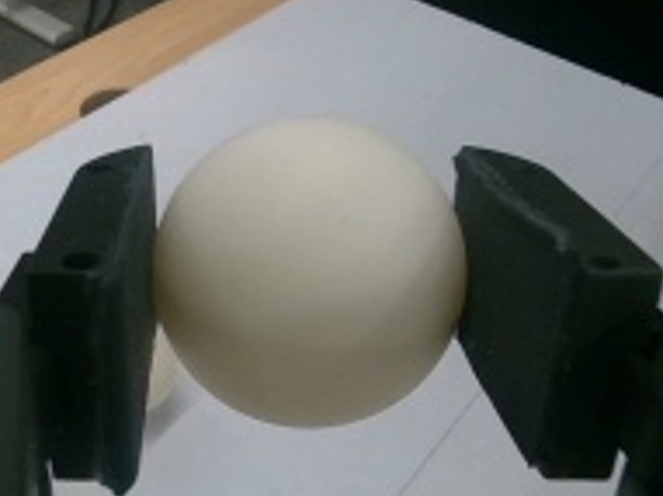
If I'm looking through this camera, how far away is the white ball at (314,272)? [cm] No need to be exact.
About 10 centimetres.
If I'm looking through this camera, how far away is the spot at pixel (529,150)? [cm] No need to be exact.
About 50 centimetres.
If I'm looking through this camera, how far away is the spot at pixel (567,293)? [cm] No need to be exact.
About 8 centimetres.
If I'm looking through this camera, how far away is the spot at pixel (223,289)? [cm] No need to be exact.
About 10 centimetres.
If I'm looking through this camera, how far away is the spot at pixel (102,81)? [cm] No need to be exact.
About 55 centimetres.
